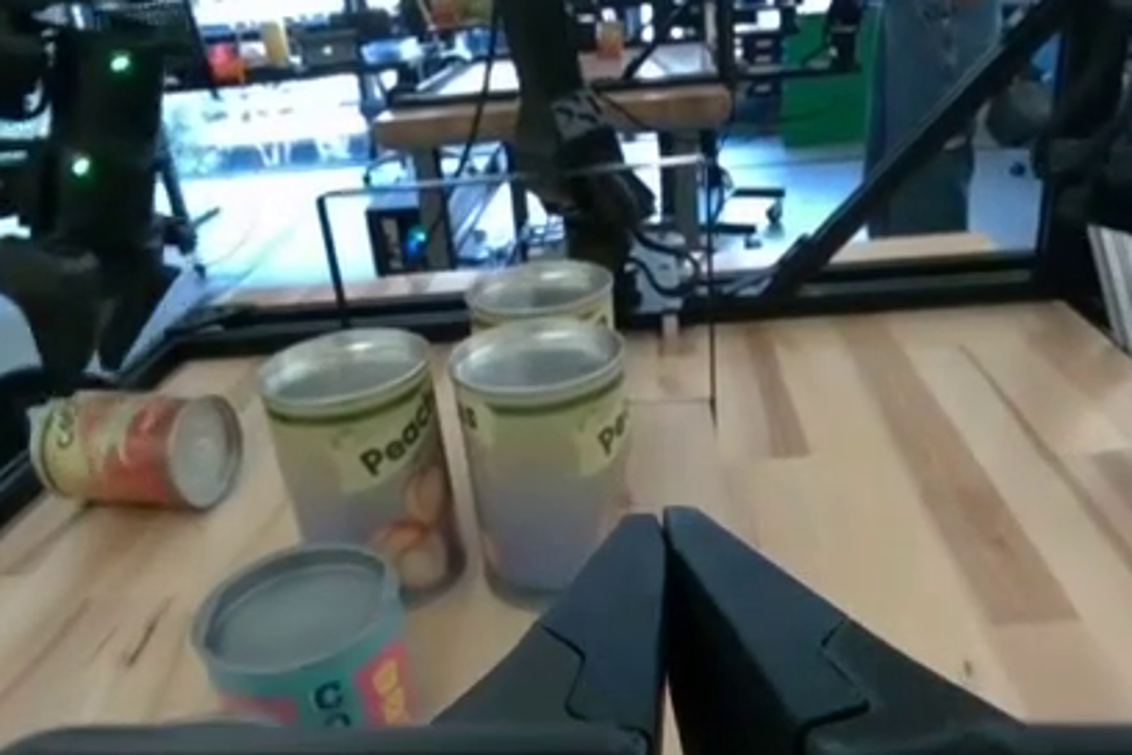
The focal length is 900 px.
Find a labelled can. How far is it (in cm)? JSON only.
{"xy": [350, 381], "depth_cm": 34.4}
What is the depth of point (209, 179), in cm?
438.5
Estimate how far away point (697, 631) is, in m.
0.084
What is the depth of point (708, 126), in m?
1.892
